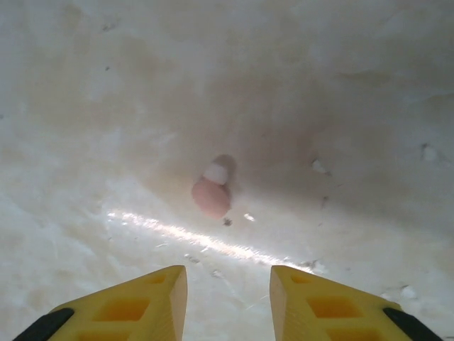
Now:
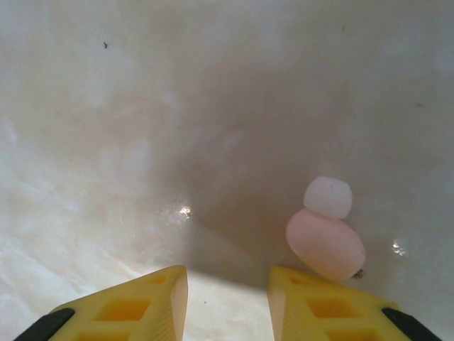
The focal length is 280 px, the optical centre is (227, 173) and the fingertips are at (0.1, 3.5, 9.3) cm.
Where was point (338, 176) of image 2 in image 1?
[221, 162]
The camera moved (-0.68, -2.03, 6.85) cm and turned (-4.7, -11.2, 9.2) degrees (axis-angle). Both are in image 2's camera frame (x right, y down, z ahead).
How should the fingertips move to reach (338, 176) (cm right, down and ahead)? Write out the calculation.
Same point in image 1: (221, 162)
Lens distortion: small
With the camera's turn undone = (221, 162) rotated by (4.7, 11.2, -9.2) degrees = (273, 135)
Disparity in x = 273 - 338 = -65 px
Pixels from centre = 273 - 227 = 46 px
Depth = (focal length * move right - pixels from centre * move ahead) / disparity = (280 * (-0.68) - 46 * 6.85) / (-65) = (-190.4 - 315.1) / (-65) = -505.5 / (-65) = 7.8 cm
Right of the camera = (x - centre x) * depth / focal length = (338 - 227) * 7.8 / 280 = 3.1 cm
Down from the camera = (y - centre y) * depth / focal length = (176 - 173) * 7.8 / 280 = 0.1 cm
Offset = (right, down, depth) - fingertips = (3.1, 0.1, 7.8) - (0.1, 3.5, 9.3) = (3.0, -3.4, -1.5) cm
Between the fingers? no
